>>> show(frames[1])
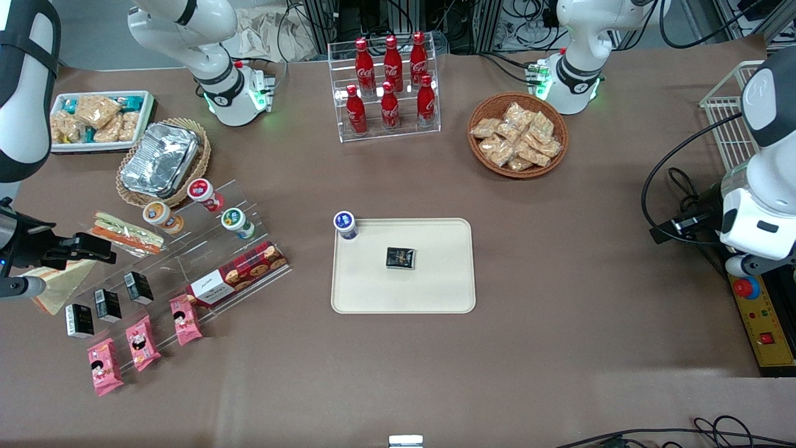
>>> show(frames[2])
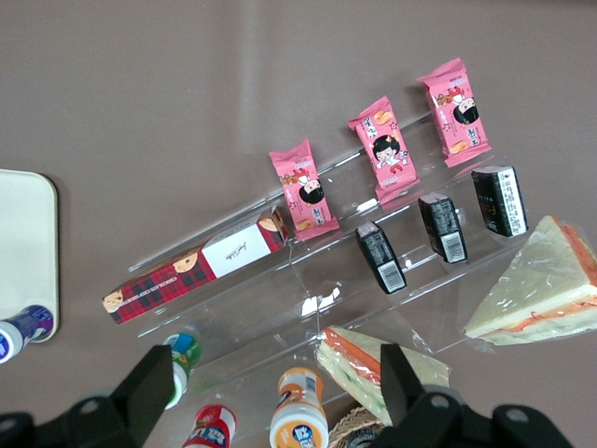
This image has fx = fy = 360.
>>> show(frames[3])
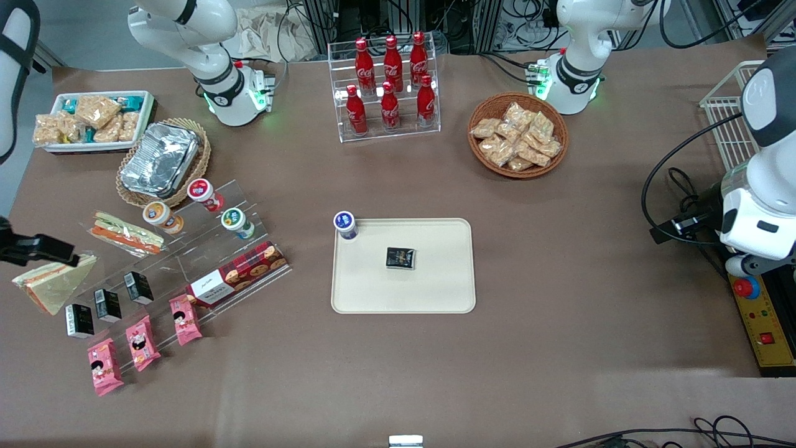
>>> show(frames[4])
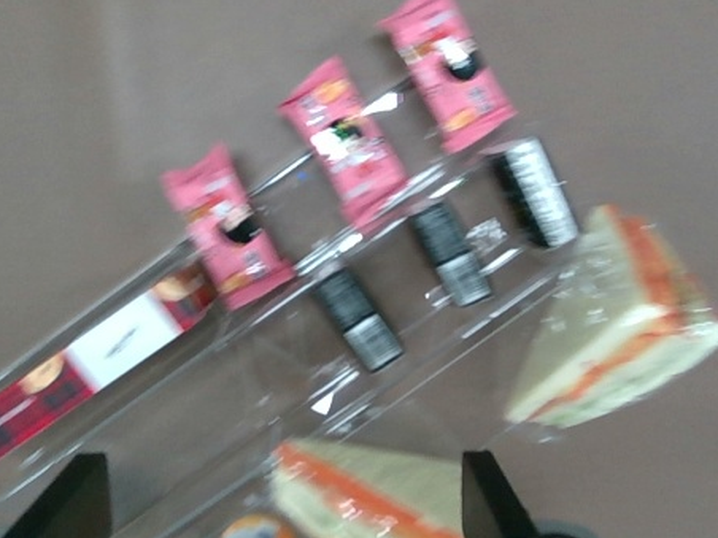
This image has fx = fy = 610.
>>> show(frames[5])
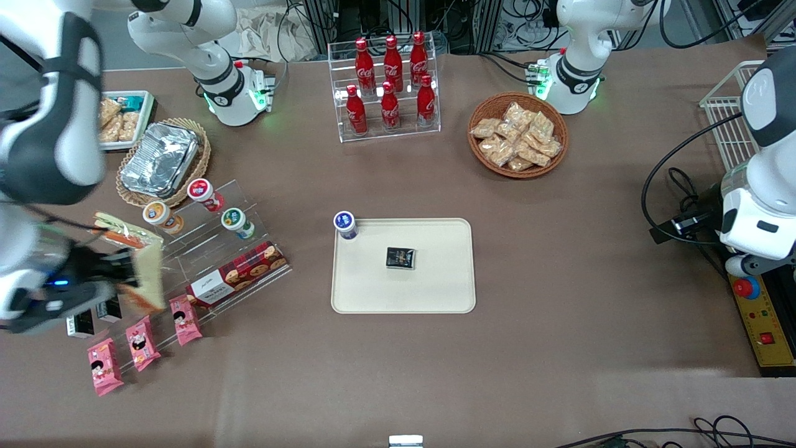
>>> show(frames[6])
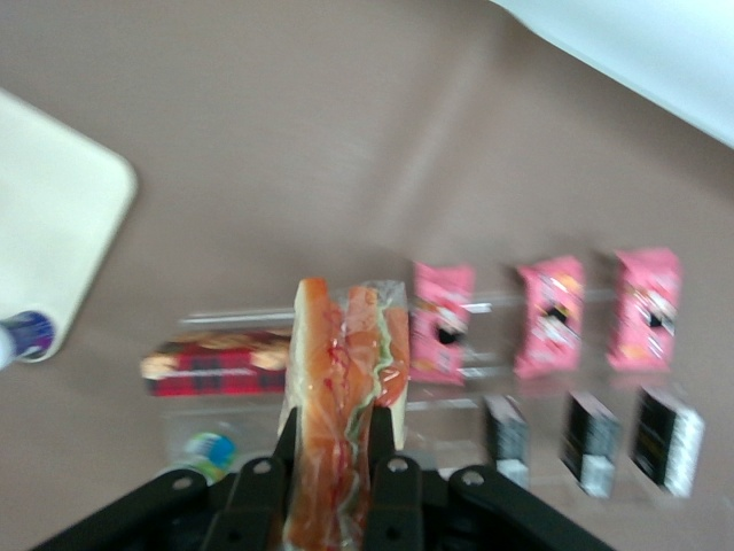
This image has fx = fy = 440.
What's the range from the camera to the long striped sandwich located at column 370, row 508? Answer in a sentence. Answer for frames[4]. Measured from the camera, the long striped sandwich located at column 370, row 508 is 37.2 centimeters away.
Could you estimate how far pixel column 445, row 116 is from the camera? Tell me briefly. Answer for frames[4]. Pixel column 445, row 116 is at a depth of 47.4 centimeters.
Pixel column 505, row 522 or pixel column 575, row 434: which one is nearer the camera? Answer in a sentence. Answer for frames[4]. In the comparison between pixel column 505, row 522 and pixel column 575, row 434, the closer to the camera is pixel column 505, row 522.
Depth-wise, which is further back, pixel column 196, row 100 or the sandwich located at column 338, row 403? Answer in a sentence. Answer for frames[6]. When pixel column 196, row 100 and the sandwich located at column 338, row 403 are compared by camera distance, the farther is pixel column 196, row 100.
